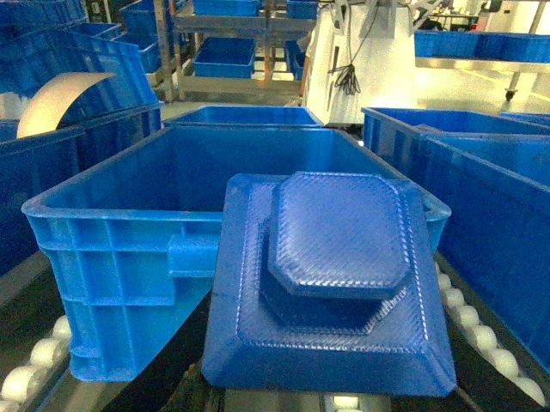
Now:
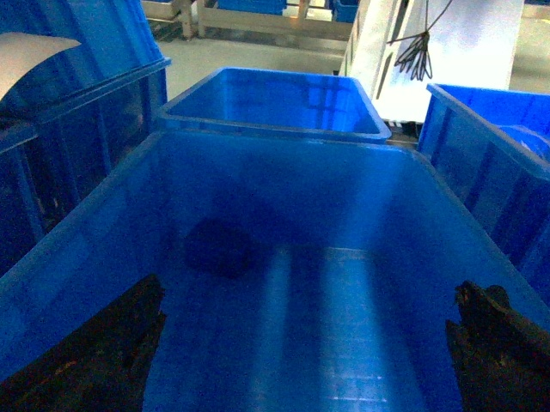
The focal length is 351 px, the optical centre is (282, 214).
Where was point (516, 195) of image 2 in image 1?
[413, 157]
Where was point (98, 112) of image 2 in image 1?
[117, 130]
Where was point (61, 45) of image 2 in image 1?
[104, 76]
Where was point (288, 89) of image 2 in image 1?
[257, 119]
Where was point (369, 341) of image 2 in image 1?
hidden
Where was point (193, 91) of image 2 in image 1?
[186, 114]
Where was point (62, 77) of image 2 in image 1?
[96, 103]
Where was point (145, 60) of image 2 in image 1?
[146, 100]
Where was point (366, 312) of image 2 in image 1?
hidden
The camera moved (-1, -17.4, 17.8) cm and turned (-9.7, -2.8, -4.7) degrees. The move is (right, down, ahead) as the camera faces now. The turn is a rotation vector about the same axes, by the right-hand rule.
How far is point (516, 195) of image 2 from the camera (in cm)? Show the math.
Match in image 1: (413, 157)
Lens distortion: small
Without the rotation = (413, 157) rotated by (9.7, 2.8, 4.7) degrees = (446, 104)
Shift in y = 104 − 195 = -91 px
Pixels from centre = 104 − 214 = -110 px
Depth = (focal length × move down − pixels from centre × move ahead) / shift = (351 × (-17.4) − (-110) × 17.8) / (-91) = (-6107.4 − (-1958)) / (-91) = -4149.4 / (-91) = 45.6 cm
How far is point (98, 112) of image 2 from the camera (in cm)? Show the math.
Match in image 1: (117, 130)
Lens distortion: small
Without the rotation = (117, 130) rotated by (9.7, 2.8, 4.7) degrees = (138, 53)
Shift in y = 53 − 112 = -59 px
Pixels from centre = 53 − 214 = -161 px
Depth = (focal length × move down − pixels from centre × move ahead) / shift = (351 × (-17.4) − (-161) × 17.8) / (-59) = (-6107.4 − (-2865.8)) / (-59) = -3241.6 / (-59) = 54.9 cm
